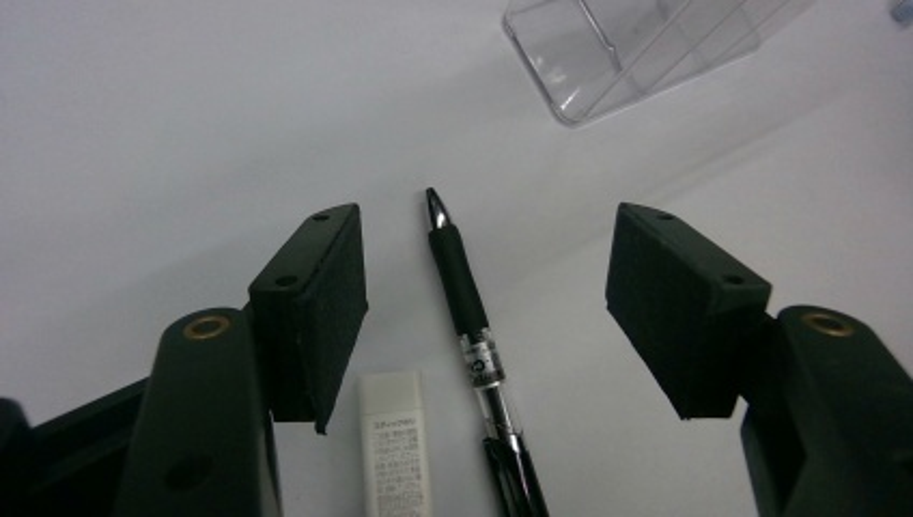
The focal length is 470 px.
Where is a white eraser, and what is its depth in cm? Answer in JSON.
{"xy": [395, 453], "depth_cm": 13.9}
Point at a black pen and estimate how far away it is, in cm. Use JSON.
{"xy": [470, 332], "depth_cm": 16.3}
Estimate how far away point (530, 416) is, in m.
0.169
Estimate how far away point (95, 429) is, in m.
0.064
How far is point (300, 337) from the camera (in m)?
0.073
